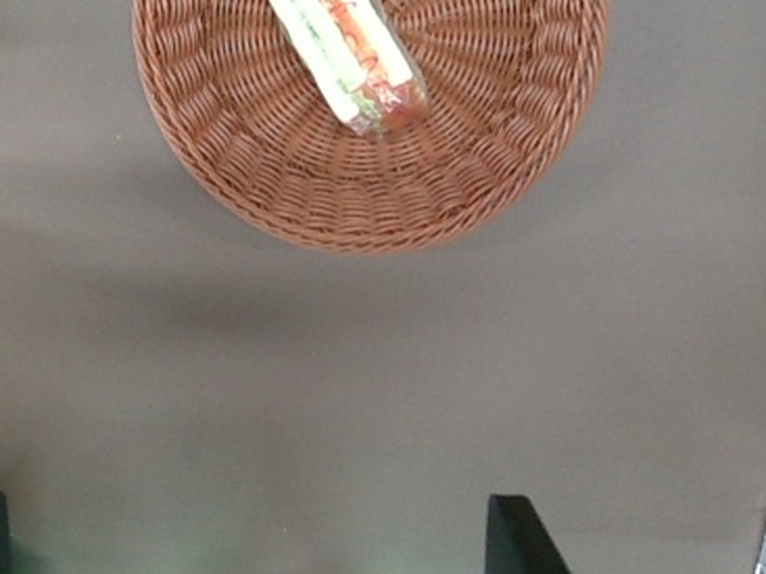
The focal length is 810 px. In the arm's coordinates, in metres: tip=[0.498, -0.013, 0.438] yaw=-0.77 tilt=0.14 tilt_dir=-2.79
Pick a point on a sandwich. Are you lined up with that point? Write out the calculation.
Sandwich: pixel (341, 26)
Going straight down, the gripper lands at: (330, 146)
Gap right in the picture ≈ 0.010 m
Gap up in the picture ≈ 0.085 m
Picture right, in the arm's axes = (cos(yaw), sin(yaw)) = (cos(-0.77), sin(-0.77)) = (0.718, -0.696)
Picture up, in the arm's axes = (-sin(yaw), cos(yaw)) = (0.696, 0.718)
Move = gap right × picture right + gap up × picture up = 0.010 × (0.718, -0.696) + 0.085 × (0.696, 0.718) = (0.066, 0.054) m
Goal = tip + move = (0.498, -0.013) + (0.066, 0.054) = (0.564, 0.041) m
Length of the move = √(0.066² + 0.054²) = 0.085 m
Lined up (within 0.02 m)? 0.085 ≥ 0.02, so no
